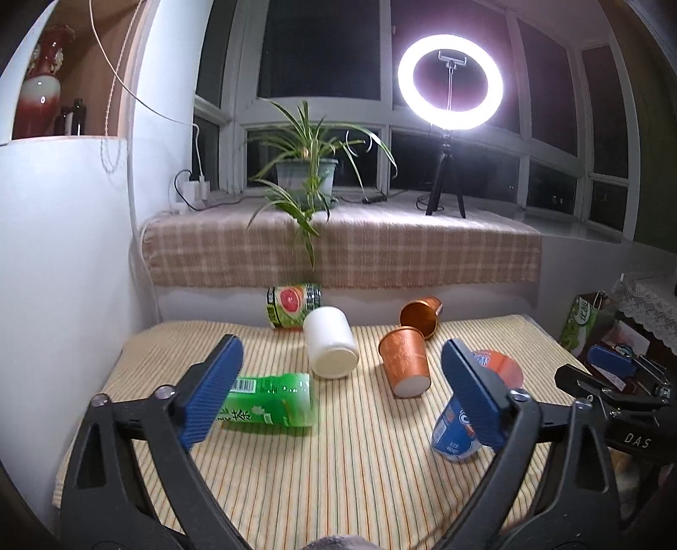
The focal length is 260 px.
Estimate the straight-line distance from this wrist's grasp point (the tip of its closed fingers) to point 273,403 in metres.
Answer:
0.170

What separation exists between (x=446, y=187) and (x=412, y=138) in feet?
1.010

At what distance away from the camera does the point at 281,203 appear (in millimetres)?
394

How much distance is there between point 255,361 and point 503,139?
61.01 inches

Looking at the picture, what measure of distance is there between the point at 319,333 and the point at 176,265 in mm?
338

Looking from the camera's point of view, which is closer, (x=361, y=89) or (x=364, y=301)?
(x=364, y=301)

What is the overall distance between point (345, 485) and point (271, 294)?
0.332m

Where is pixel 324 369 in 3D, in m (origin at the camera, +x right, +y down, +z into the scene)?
(-0.021, 0.139, 0.337)

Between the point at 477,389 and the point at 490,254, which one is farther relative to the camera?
the point at 490,254

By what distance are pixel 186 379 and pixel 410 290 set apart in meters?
0.487

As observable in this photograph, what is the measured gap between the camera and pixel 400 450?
23.6cm

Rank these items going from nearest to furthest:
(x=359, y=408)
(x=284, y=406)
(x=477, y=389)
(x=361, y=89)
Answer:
(x=477, y=389)
(x=284, y=406)
(x=359, y=408)
(x=361, y=89)

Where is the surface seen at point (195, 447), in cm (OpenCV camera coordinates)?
(-16.5, 20.6, 21.1)

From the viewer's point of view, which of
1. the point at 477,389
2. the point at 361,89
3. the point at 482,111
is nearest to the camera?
the point at 477,389

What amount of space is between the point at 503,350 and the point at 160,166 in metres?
0.848

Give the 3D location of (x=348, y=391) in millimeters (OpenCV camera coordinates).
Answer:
(13, 169, 330)

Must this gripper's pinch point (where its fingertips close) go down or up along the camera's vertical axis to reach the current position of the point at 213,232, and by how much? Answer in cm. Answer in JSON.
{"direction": "up", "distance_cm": 10.0}

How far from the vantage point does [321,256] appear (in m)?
0.481

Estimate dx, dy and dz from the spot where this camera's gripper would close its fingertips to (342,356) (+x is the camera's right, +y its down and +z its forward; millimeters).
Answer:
(4, 84, 203)

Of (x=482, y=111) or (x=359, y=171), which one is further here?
(x=359, y=171)

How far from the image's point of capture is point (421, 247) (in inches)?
19.17

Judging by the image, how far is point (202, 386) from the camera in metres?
0.072

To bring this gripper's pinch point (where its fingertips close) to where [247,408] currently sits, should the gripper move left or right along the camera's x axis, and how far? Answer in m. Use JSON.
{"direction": "left", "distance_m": 0.100}

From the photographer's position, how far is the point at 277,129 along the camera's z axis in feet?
3.455

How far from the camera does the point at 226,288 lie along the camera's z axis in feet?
1.608

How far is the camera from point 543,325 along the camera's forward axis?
0.619 meters

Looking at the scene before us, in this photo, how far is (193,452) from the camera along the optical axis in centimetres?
20.5
